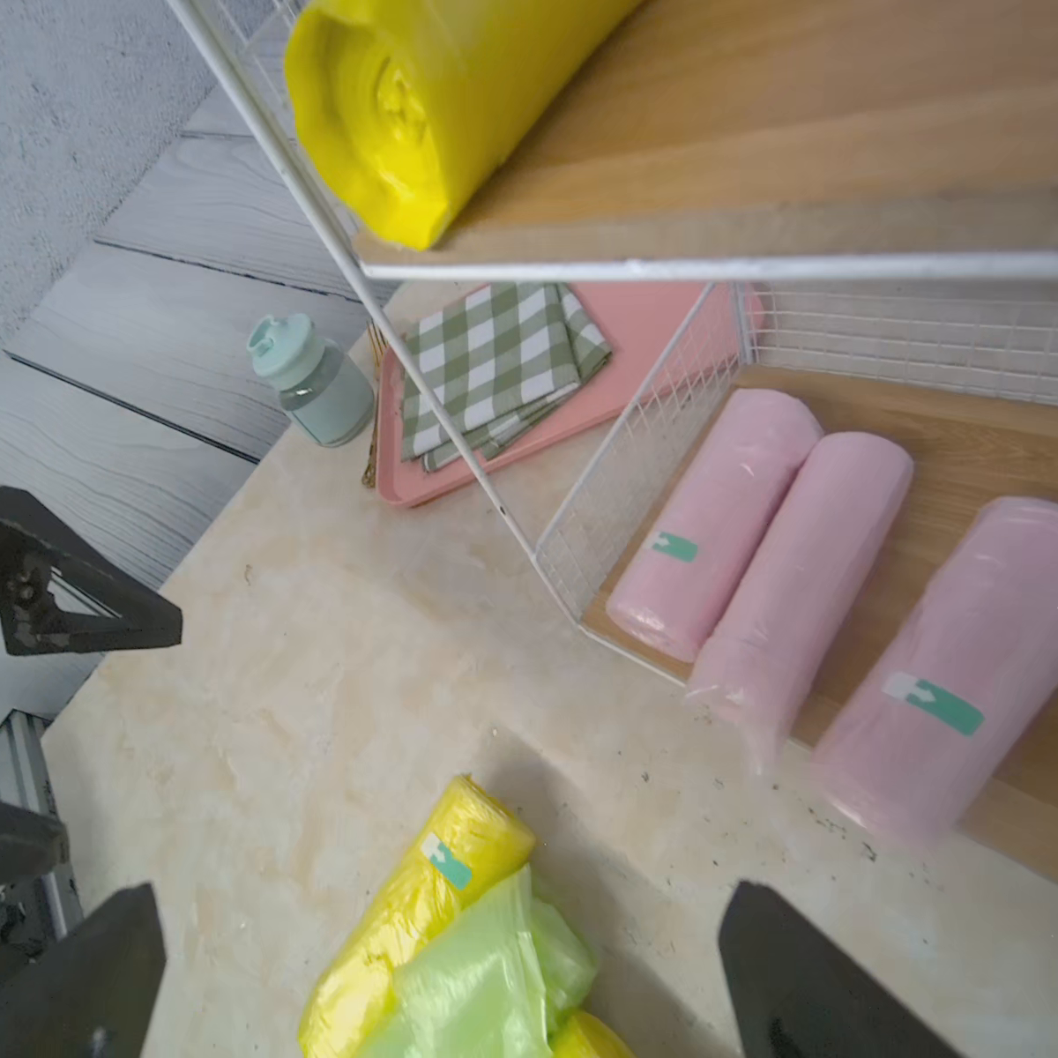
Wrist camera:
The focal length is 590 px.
Which way would a fan aimed from the pale pink cylindrical roll located at (683,570) at the yellow roll located at (419,82) push the air, right or left as seen by the camera?

left

With only the camera's flash as light, would the yellow roll located at (419,82) receive more flash light than the pale pink cylindrical roll located at (683,570)?

yes

Would moving the yellow roll located at (419,82) leftward in the camera view bring it horizontally closer to the pale pink cylindrical roll located at (683,570)?

no

